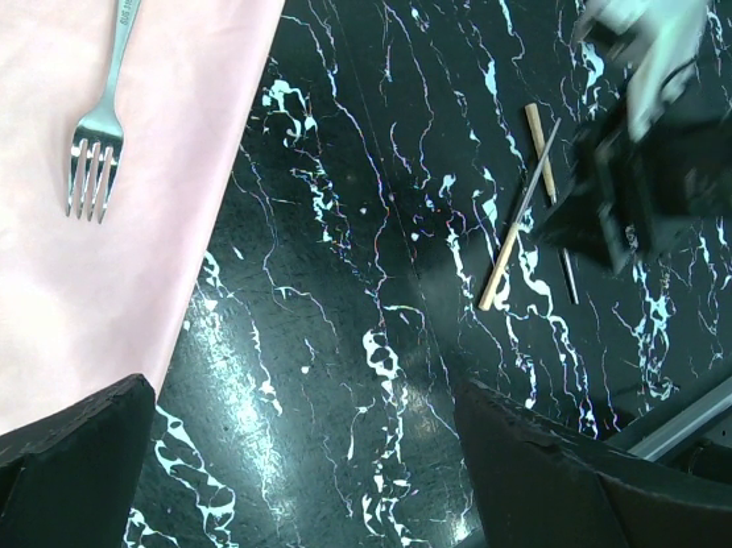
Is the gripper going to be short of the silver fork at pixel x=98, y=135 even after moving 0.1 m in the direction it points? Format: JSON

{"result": true}

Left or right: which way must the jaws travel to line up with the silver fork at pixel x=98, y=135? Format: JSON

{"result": "left"}

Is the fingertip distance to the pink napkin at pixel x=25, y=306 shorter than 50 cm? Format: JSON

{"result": true}

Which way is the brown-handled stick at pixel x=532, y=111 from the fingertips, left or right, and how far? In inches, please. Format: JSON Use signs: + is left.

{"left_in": -7.5}

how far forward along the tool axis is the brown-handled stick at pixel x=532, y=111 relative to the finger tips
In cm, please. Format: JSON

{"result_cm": 34.6}

